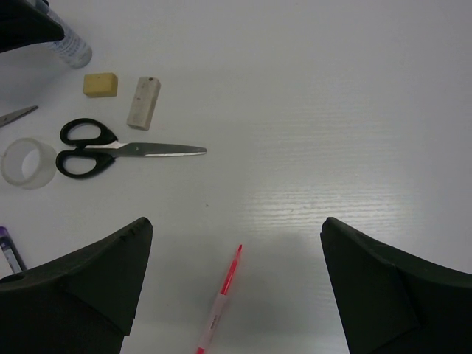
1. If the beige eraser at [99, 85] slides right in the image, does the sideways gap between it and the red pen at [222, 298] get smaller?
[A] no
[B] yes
B
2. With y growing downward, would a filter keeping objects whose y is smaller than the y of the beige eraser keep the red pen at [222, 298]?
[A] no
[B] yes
A
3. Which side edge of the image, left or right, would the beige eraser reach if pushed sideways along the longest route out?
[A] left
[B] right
B
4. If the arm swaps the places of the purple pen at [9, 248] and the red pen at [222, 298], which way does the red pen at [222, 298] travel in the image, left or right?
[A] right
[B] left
B
